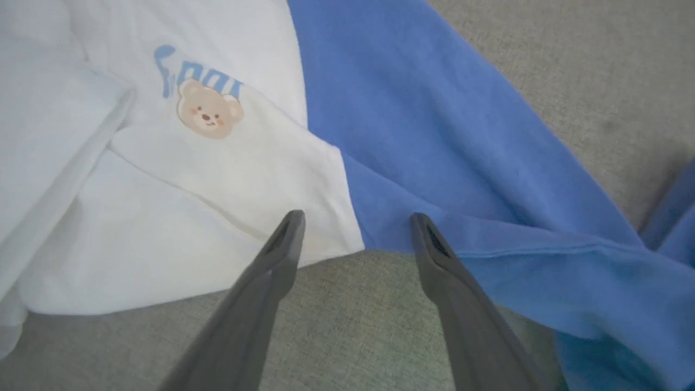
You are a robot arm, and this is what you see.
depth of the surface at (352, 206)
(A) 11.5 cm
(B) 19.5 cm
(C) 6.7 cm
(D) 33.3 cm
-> A
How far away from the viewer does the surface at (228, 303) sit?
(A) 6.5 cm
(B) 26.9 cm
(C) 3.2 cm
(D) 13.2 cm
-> A
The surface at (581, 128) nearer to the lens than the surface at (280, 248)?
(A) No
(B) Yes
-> A
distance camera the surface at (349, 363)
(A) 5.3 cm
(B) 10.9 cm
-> B
